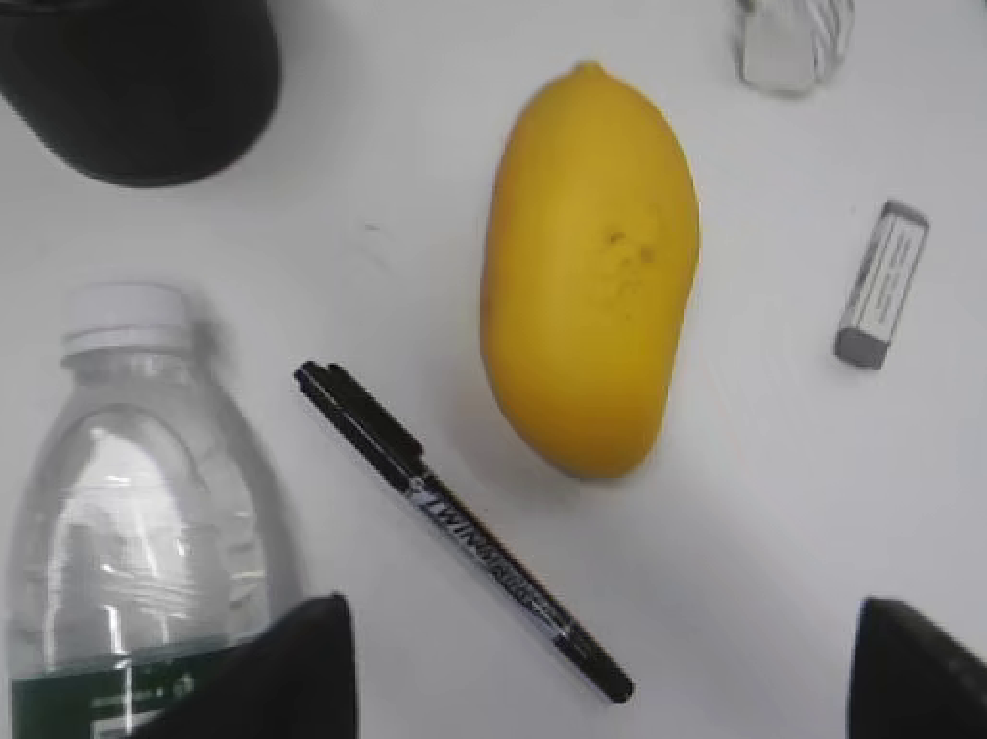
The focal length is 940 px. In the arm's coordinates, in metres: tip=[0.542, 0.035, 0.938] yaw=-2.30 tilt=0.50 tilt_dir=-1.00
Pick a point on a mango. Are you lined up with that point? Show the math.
Mango: at (590, 265)
Going straight down, the gripper lands at: (511, 594)
Error right in the image ≈ 0.017 m
Error up in the image ≈ 0.089 m
Image right, in the arm's axes = (cos(yaw), sin(yaw)) = (cos(-2.30), sin(-2.30)) = (-0.666, -0.746)
Image up, in the arm's axes = (-sin(yaw), cos(yaw)) = (0.746, -0.666)
Move = error right × image right + error up × image up = 0.017 × (-0.666, -0.746) + 0.089 × (0.746, -0.666) = (0.055, -0.072) m
New position = tip + move = (0.542, 0.035) + (0.055, -0.072) = (0.597, -0.037) m
Distance to move = √(0.055² + (-0.072)²) = 0.091 m
Lined up (within 0.02 m)? 0.091 ≥ 0.02, so no
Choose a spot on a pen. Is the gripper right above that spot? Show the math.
Pen: at (463, 530)
Going straight down, the gripper lands at: (511, 594)
Error right in the image ≈ -0.014 m
Error up in the image ≈ 0.018 m
Image right, in the arm's axes = (cos(yaw), sin(yaw)) = (cos(-2.30), sin(-2.30)) = (-0.666, -0.746)
Image up, in the arm's axes = (-sin(yaw), cos(yaw)) = (0.746, -0.666)
Move = error right × image right + error up × image up = -0.014 × (-0.666, -0.746) + 0.018 × (0.746, -0.666) = (0.023, -0.002) m
New position = tip + move = (0.542, 0.035) + (0.023, -0.002) = (0.565, 0.033) m
Distance to move = √(0.023² + (-0.002)²) = 0.023 m
Lined up (within 0.02 m)? 0.023 ≥ 0.02, so no
